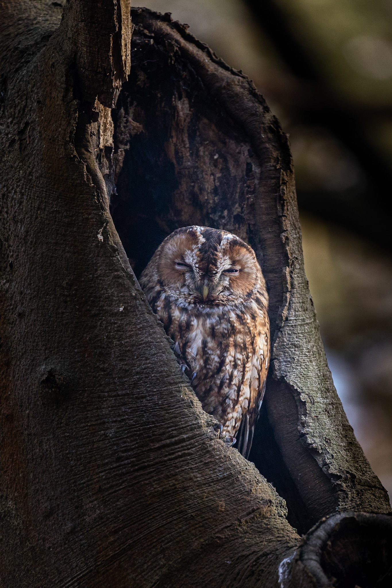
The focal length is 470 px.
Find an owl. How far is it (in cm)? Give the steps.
Pixel: (215, 323)
Edges: (188, 227), (247, 457)
Span in pixels = √((247 − 188)² + (457 − 227)²) = 237 px
Real span ≈ 33.5 cm
Depth = focal length × real span ÷ span in pixels = 470 × 33.5 ÷ 237 = 66.4 cm
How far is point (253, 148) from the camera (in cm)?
69.4
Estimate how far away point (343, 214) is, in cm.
88.3
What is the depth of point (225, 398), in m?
0.66
